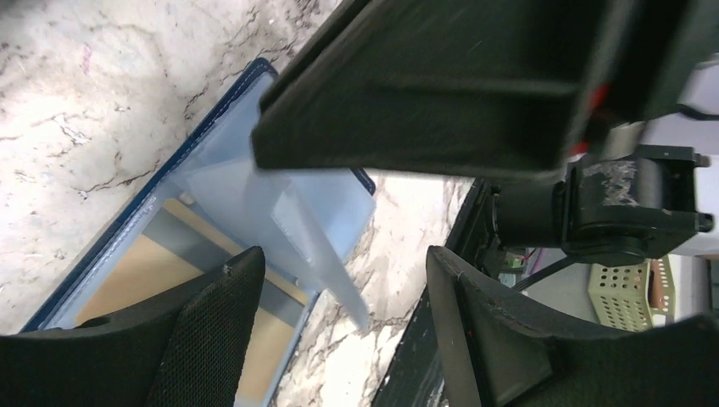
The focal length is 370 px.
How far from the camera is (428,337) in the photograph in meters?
0.286

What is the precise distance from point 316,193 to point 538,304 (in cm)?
13.0

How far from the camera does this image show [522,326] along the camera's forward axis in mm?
69

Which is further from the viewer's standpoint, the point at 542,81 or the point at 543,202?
the point at 543,202

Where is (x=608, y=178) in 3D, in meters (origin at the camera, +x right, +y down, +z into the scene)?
(0.182, -0.022, 0.270)

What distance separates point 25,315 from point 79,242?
2.7 cm

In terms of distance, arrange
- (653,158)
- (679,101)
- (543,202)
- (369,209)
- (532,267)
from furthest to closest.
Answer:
(532,267) → (543,202) → (653,158) → (369,209) → (679,101)

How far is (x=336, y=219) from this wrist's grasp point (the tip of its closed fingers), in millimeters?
54

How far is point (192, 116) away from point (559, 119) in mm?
143

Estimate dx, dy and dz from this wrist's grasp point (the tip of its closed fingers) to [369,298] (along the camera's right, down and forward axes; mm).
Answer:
(11, 40, 88)

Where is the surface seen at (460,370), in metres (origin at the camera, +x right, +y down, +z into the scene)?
(0.028, 0.046, 0.103)

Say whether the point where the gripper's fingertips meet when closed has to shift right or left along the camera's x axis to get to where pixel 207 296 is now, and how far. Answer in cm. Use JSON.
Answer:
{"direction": "left", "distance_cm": 3.2}

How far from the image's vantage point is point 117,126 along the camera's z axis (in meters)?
0.139

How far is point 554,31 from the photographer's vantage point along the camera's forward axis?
83 millimetres

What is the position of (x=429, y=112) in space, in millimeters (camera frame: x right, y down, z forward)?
(17, -24, 93)

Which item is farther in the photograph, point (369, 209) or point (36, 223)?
point (369, 209)

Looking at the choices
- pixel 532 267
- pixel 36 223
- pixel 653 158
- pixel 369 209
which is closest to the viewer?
pixel 36 223

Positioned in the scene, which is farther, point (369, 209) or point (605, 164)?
point (605, 164)

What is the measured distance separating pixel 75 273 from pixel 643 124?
179mm

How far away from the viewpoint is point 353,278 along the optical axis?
0.749 ft

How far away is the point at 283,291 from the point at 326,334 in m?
0.044

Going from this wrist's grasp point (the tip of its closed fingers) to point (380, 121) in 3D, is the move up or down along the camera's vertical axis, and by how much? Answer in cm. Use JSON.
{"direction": "up", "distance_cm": 4.1}

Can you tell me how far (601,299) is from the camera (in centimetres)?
60.7

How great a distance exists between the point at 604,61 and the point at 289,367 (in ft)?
0.607

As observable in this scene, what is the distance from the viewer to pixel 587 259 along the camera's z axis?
0.292m

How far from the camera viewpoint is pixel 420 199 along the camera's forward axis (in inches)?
11.17

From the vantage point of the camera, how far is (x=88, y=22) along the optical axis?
134 millimetres
